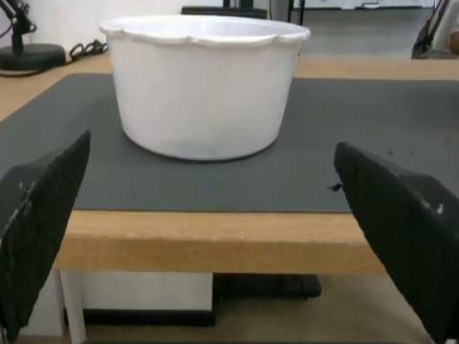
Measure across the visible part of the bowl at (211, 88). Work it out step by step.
Actual size: about 18.4 cm
Edge pixels: (114, 85), (288, 91)
Apparent size = sqrt((288 - 114)^2 + (91 - 85)^2) = 174 px
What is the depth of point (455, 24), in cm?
172.5
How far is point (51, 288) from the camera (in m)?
1.062
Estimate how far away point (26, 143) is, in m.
0.338
